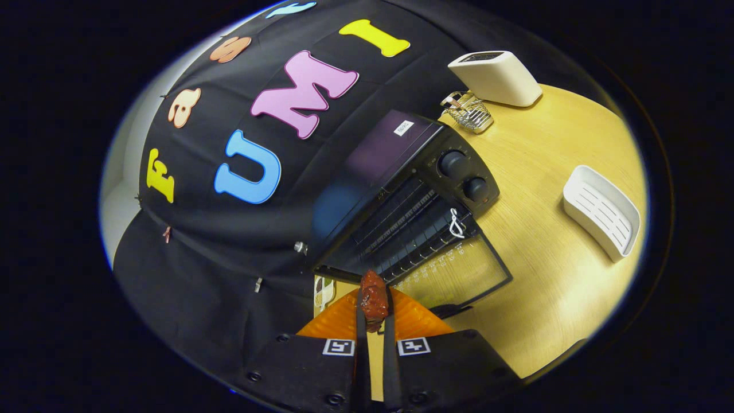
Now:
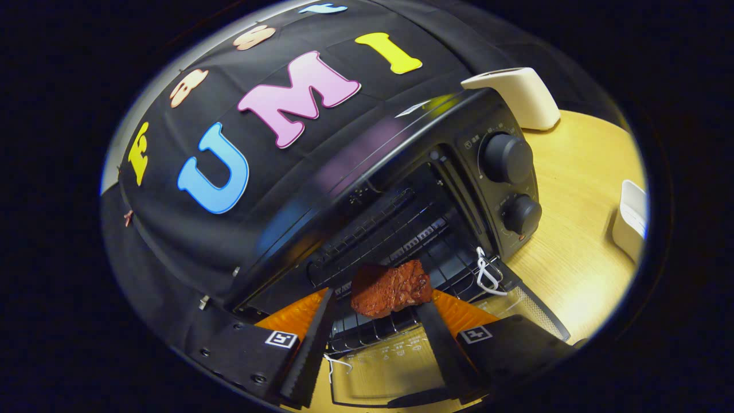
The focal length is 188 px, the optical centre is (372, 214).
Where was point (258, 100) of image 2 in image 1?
[268, 103]
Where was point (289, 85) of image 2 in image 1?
[293, 85]
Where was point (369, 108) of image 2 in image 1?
[371, 92]
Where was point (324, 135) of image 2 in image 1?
[338, 121]
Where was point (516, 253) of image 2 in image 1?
[488, 210]
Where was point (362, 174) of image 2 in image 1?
[380, 186]
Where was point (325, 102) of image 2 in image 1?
[331, 94]
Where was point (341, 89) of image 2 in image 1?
[342, 81]
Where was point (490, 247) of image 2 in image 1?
[462, 208]
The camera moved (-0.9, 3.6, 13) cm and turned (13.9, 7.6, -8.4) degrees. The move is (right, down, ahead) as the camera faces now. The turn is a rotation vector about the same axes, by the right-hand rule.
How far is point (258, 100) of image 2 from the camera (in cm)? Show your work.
Match in image 1: (268, 103)
Lens distortion: too large to triangulate
Depth by eye ≈ 44.1 cm
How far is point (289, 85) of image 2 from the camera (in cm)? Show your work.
Match in image 1: (293, 85)
Lens distortion: too large to triangulate
Depth by eye ≈ 44.6 cm
